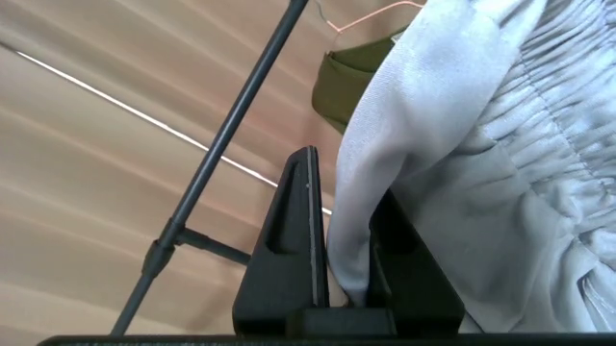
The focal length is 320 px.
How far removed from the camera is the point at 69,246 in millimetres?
563

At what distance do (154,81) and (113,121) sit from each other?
0.105 m

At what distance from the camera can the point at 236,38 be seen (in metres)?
0.630

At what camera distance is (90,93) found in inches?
21.28

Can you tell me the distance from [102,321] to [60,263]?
137 mm

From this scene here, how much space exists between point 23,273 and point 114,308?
0.160m

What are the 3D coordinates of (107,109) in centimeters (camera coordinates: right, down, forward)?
(-35.6, -11.5, 55.4)

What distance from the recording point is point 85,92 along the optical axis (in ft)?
1.760

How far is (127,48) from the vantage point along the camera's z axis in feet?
1.824

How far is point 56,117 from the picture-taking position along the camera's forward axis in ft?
1.762

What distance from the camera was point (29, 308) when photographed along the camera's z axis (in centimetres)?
54.5

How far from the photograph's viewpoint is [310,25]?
2.244 ft

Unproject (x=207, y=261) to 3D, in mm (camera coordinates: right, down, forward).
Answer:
(-214, 193, 677)

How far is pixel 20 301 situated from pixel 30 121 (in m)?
0.315

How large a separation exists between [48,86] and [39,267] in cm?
31.7

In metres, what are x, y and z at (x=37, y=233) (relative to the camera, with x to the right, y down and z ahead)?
(-0.471, 0.105, 0.540)

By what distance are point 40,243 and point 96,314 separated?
167mm

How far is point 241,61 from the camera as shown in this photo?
64.2cm
